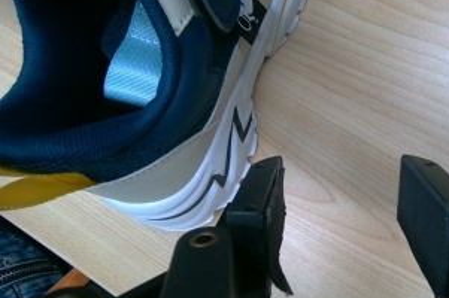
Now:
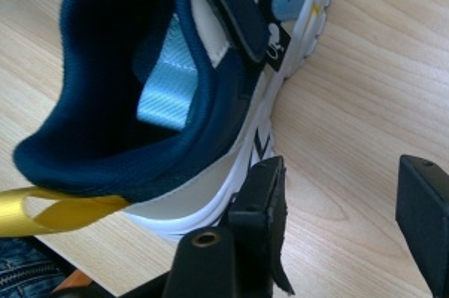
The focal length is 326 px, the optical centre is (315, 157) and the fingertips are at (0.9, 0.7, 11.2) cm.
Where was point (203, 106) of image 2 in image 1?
[168, 79]
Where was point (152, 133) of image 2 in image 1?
[120, 111]
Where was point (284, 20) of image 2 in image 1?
out of view
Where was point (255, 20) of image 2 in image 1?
out of view
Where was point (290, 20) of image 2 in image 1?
out of view
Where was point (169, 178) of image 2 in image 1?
[133, 154]
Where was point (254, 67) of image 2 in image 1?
[225, 39]
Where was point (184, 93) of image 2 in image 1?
[151, 67]
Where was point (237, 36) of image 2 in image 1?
[202, 3]
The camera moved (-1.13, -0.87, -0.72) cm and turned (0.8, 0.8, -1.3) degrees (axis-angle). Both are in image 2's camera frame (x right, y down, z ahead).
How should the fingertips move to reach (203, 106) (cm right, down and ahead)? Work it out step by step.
Same point in image 1: (168, 79)
Lens distortion: small
With the camera's turn undone = (168, 79) rotated by (-0.8, -0.8, 1.3) degrees = (165, 80)
Disparity in x = 165 - 203 = -38 px
Pixels from centre = 165 - 315 = -150 px
Depth = (focal length × move right - pixels from centre × move ahead) / disparity = (326 × (-1.13) - (-150) × (-0.72)) / (-38) = (-368.38 - 108) / (-38) = -476.38 / (-38) = 12.5 cm
Right of the camera = (x - centre x) × depth / focal length = (203 - 315) × 12.5 / 326 = -4.3 cm
Down from the camera = (y - centre y) × depth / focal length = (106 - 157) × 12.5 / 326 = -2.0 cm
From the fingertips = (right, down, depth) - fingertips = (-4.3, -2.0, 12.5) - (0.9, 0.7, 11.2) = (-5.2, -2.7, 1.3) cm
Between the fingers? no
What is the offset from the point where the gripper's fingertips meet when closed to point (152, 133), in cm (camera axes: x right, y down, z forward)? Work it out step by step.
Same point in image 1: (120, 111)
Lens distortion: small
With the camera's turn undone = (120, 111) rotated by (-0.8, -0.8, 1.3) degrees = (115, 111)
Disparity in x = 115 - 152 = -37 px
Pixels from centre = 115 - 315 = -200 px
Depth = (focal length × move right - pixels from centre × move ahead) / disparity = (326 × (-1.13) - (-200) × (-0.72)) / (-37) = (-368.38 - 144) / (-37) = -512.38 / (-37) = 13.8 cm
Right of the camera = (x - centre x) × depth / focal length = (152 - 315) × 13.8 / 326 = -6.9 cm
Down from the camera = (y - centre y) × depth / focal length = (133 - 157) × 13.8 / 326 = -1.0 cm
From the fingertips = (right, down, depth) - fingertips = (-6.9, -1.0, 13.8) - (0.9, 0.7, 11.2) = (-7.8, -1.7, 2.6) cm
Between the fingers? no
